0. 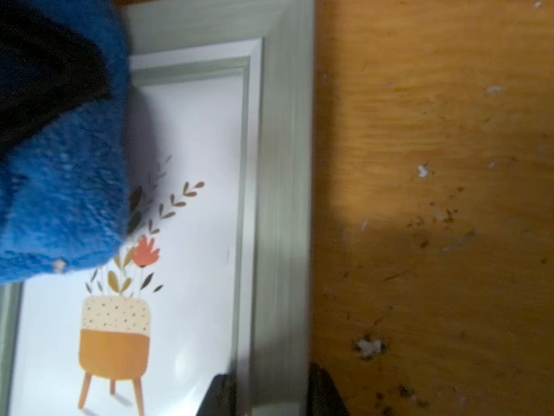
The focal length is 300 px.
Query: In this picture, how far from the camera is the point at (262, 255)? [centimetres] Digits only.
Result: 9.4
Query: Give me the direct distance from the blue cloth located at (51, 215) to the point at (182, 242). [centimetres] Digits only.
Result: 4.0
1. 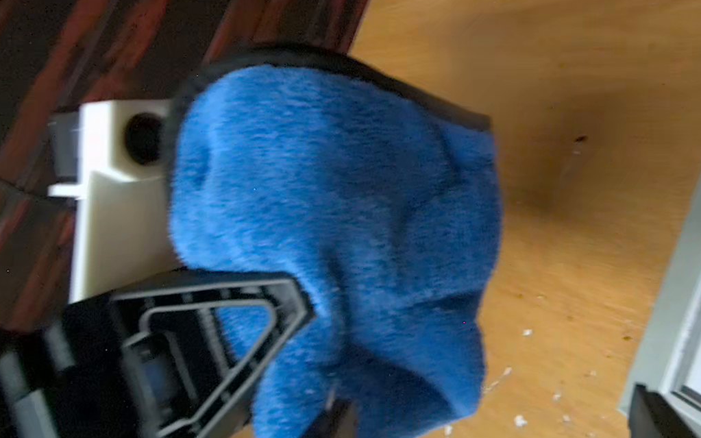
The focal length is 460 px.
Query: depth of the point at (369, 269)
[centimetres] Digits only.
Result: 15.7
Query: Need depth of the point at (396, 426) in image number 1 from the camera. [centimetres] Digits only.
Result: 16.7
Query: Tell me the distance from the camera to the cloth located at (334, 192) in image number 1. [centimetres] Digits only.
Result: 15.5
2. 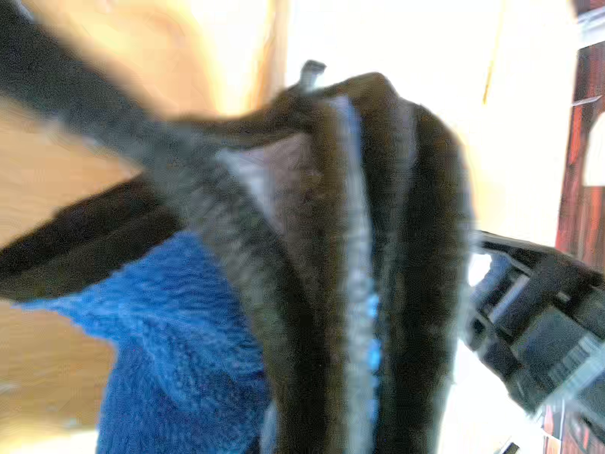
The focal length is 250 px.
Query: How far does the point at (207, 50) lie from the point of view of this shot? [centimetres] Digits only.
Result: 10.1
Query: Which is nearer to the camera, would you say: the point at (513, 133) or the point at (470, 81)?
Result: point at (470, 81)
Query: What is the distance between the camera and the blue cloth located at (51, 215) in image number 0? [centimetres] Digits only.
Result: 7.9
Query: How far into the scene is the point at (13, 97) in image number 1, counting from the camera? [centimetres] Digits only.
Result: 58.7
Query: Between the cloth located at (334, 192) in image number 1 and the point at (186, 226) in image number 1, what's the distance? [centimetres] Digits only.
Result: 5.3
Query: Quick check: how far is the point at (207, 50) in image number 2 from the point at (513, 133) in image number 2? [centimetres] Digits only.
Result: 41.3
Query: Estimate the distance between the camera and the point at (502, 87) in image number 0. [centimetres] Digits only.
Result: 10.4
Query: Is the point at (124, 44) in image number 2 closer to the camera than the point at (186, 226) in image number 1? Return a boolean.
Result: True
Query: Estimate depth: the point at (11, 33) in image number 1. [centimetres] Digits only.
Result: 57.9
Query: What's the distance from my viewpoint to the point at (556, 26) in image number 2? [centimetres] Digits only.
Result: 44.7
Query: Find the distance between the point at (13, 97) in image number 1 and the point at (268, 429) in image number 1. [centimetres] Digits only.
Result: 56.7
